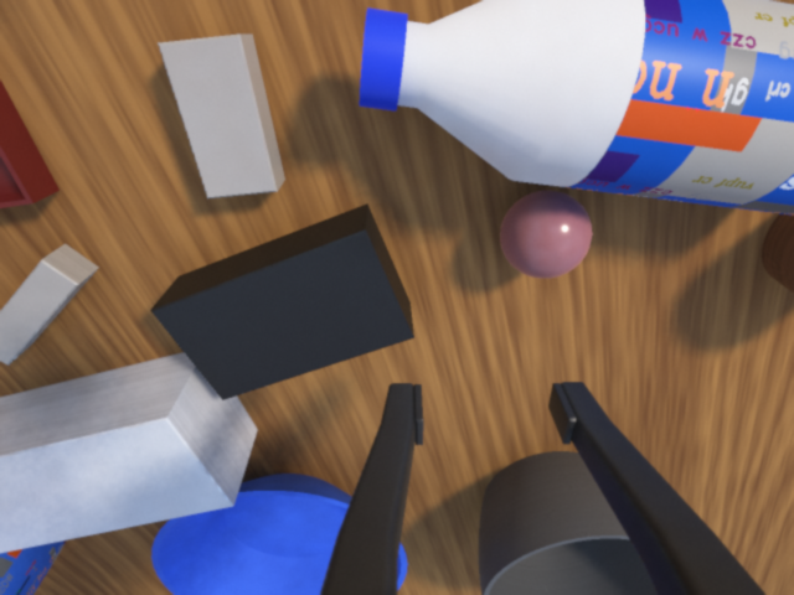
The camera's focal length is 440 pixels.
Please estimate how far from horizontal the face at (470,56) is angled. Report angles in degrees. 33°
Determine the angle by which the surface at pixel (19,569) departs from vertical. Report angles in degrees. 0°
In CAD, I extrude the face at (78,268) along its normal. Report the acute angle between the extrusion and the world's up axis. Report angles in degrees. 90°
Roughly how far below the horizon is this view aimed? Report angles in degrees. 59°
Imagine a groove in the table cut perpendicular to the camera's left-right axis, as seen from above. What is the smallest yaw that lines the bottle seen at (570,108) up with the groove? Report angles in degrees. 80°
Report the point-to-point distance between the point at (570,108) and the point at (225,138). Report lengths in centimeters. 12.9 centimeters
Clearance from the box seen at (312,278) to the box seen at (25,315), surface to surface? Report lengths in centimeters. 3.9 centimeters
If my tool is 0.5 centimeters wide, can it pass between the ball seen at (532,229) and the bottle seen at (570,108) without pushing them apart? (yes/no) yes
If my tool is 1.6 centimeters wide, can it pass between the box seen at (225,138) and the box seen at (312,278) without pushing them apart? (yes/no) yes
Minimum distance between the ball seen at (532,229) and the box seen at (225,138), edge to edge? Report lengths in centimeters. 10.1 centimeters
